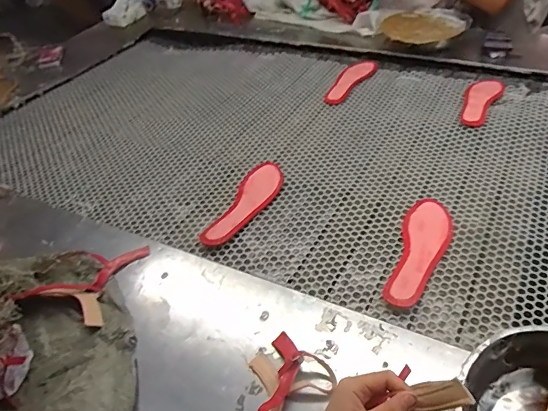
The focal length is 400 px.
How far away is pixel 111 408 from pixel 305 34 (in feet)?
3.99

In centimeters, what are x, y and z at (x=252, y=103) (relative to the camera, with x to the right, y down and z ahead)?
(-4.9, -26.1, 108.0)

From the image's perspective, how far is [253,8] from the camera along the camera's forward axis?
4.932ft

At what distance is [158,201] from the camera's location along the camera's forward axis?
0.86m

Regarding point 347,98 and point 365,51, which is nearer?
point 347,98

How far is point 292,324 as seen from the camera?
0.54m

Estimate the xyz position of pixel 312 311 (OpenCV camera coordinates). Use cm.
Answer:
(5.6, 14.9, 55.2)

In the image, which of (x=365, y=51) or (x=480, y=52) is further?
(x=365, y=51)

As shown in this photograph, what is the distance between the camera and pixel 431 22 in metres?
1.11

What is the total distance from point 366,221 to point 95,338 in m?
0.46

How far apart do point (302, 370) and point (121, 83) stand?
109.4 centimetres

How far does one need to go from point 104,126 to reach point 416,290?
91.8 centimetres

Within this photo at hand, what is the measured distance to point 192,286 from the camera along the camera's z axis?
0.62 metres

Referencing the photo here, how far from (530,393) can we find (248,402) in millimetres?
328

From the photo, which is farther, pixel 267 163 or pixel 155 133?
pixel 155 133

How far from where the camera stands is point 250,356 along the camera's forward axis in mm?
514

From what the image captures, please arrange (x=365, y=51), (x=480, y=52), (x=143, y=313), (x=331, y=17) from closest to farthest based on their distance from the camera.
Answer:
(x=143, y=313), (x=480, y=52), (x=365, y=51), (x=331, y=17)

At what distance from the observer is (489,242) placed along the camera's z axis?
2.053ft

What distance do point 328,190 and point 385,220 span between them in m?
0.14

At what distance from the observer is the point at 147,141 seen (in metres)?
1.03

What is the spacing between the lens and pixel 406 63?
1133 mm

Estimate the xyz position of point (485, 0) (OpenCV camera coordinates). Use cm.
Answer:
(61.8, -59.6, 115.1)

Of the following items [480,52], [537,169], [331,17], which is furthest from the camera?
[331,17]
